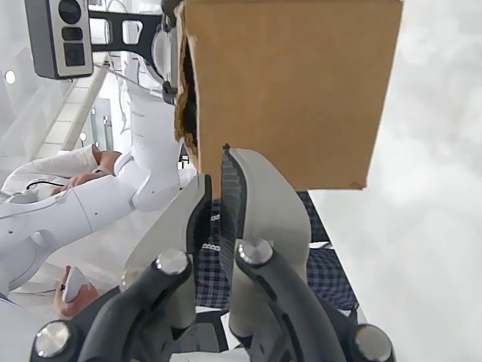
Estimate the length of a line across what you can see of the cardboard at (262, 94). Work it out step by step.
Real span ~ 8.6 cm
Endpoints: (180, 94), (384, 96)
Apparent span = sqrt((384 - 180)**2 + (96 - 94)**2) = 204 px
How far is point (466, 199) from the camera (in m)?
0.25
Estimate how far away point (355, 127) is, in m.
0.13
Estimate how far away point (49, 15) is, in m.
0.21
